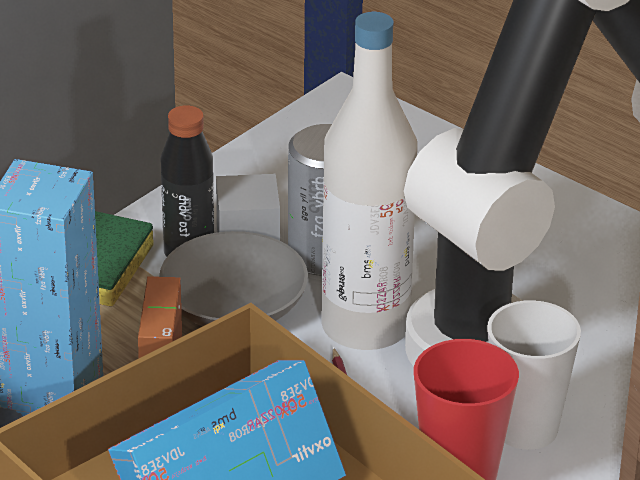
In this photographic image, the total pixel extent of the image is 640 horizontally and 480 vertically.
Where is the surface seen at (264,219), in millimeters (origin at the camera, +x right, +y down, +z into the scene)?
(-49, -18, 2190)

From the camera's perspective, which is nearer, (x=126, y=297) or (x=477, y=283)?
(x=477, y=283)

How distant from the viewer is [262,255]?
2184 millimetres

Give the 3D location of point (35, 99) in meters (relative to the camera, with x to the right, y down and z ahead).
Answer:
(-0.284, -0.140, 2.496)

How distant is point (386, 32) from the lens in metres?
1.956

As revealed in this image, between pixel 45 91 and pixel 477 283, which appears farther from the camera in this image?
pixel 45 91

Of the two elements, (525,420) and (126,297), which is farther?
(126,297)

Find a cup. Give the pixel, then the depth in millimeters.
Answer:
(539, 366), 1948 millimeters

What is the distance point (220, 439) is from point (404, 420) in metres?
0.145

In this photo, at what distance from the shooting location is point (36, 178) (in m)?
1.935

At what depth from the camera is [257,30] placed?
4.113m

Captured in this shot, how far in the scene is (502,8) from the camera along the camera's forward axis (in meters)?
4.177

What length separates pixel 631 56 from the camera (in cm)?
199.3

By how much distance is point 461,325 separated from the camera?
205.7 cm

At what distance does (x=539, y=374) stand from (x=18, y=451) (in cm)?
40.9

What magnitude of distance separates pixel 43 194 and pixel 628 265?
1.871 feet

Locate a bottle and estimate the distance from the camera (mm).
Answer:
(186,179), 2151 mm

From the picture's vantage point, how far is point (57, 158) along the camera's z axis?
8.403 feet

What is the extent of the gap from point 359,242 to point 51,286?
0.267 metres
